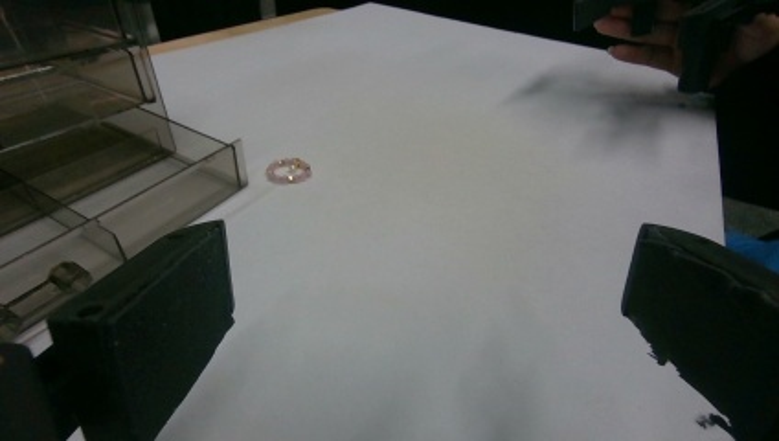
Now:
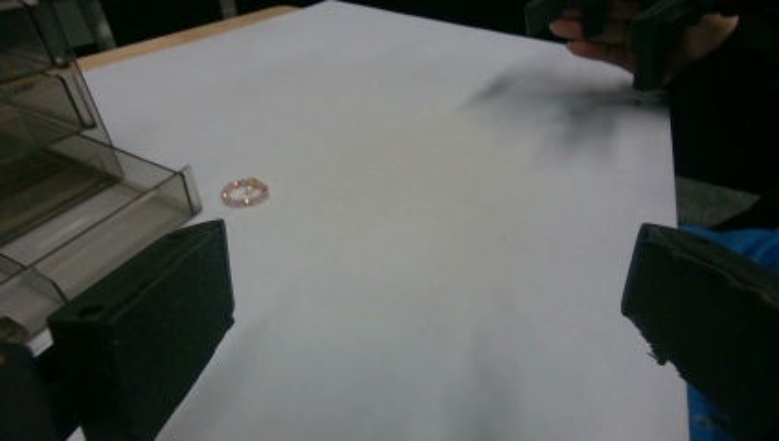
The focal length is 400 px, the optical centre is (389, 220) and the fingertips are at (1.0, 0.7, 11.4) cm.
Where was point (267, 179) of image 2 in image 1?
[310, 160]
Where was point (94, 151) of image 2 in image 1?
[151, 124]
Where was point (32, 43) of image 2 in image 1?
[107, 18]
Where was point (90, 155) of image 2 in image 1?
[147, 128]
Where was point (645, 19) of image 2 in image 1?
[696, 15]
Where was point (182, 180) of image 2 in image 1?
[233, 153]
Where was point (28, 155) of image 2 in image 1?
[88, 127]
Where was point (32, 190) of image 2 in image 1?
[93, 157]
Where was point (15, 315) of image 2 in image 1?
[80, 261]
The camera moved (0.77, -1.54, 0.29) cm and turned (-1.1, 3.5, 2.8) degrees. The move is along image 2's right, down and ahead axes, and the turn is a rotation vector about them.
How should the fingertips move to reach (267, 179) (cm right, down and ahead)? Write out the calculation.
Match in image 1: (310, 160)
Lens distortion: small
Without the rotation = (310, 160) rotated by (1.1, -3.5, -2.8) degrees = (281, 156)
Parallax in y = 156 - 179 = -23 px
Pixels from centre = 156 - 220 = -64 px
Depth = (focal length * move down - pixels from centre * move ahead) / parallax = (400 * (-1.54) - (-64) * 0.29) / (-23) = (-616 - (-18.56)) / (-23) = -597.44 / (-23) = 26.0 cm
Right of the camera = (x - centre x) * depth / focal length = (267 - 389) * 26.0 / 400 = -7.9 cm
Down from the camera = (y - centre y) * depth / focal length = (179 - 220) * 26.0 / 400 = -2.7 cm
From the fingertips = (right, down, depth) - fingertips = (-7.9, -2.7, 26.0) - (1.0, 0.7, 11.4) = (-8.9, -3.4, 14.6) cm
Between the fingers? no
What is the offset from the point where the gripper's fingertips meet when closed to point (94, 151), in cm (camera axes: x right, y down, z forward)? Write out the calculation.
Match in image 1: (151, 124)
Lens distortion: small
Without the rotation = (151, 124) rotated by (1.1, -3.5, -2.8) degrees = (111, 125)
Parallax in y = 125 - 151 = -26 px
Pixels from centre = 125 - 220 = -95 px
Depth = (focal length * move down - pixels from centre * move ahead) / parallax = (400 * (-1.54) - (-95) * 0.29) / (-26) = (-616 - (-27.55)) / (-26) = -588.45 / (-26) = 22.6 cm
Right of the camera: about -16.9 cm
Down from the camera: about -4.0 cm
From the fingertips = (right, down, depth) - fingertips = (-16.9, -4.0, 22.6) - (1.0, 0.7, 11.4) = (-17.9, -4.7, 11.2) cm
Between the fingers? no
